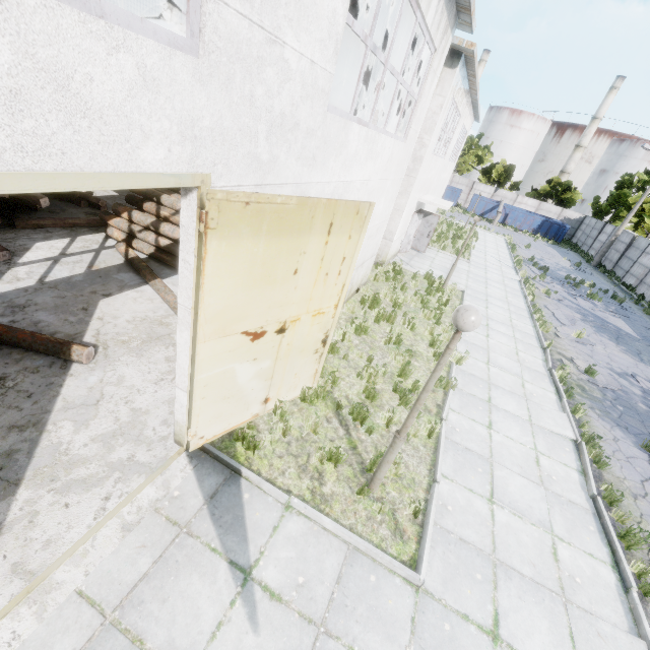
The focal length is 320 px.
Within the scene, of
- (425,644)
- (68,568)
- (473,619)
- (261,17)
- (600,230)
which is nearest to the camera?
(261,17)

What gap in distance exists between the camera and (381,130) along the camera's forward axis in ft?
23.3

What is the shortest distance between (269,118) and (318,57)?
112cm

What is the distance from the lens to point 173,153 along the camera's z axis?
8.72ft

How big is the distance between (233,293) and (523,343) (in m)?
11.6

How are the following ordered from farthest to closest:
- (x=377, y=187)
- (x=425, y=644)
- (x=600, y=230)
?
(x=600, y=230) > (x=377, y=187) > (x=425, y=644)

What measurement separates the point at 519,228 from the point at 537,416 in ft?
133

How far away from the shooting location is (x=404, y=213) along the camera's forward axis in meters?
14.1

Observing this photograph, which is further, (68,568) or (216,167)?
(68,568)

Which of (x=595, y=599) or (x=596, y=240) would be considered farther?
(x=596, y=240)

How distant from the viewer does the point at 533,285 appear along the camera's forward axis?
1739 cm

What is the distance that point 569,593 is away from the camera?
4719mm

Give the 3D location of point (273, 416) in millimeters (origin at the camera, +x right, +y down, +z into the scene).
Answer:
(-918, 1645, 5816)

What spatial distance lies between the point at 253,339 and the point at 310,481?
247 centimetres

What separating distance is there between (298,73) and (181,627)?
20.1 feet

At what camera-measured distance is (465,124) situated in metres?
20.6

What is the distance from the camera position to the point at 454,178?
157ft

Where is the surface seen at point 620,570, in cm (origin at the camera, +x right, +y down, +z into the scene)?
(472, 393, 520)

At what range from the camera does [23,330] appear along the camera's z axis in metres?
5.71

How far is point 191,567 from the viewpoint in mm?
3855

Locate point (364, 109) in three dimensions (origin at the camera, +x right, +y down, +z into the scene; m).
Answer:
(1.25, -6.88, 10.36)

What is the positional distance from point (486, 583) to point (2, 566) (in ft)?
19.2

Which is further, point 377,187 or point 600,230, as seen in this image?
point 600,230
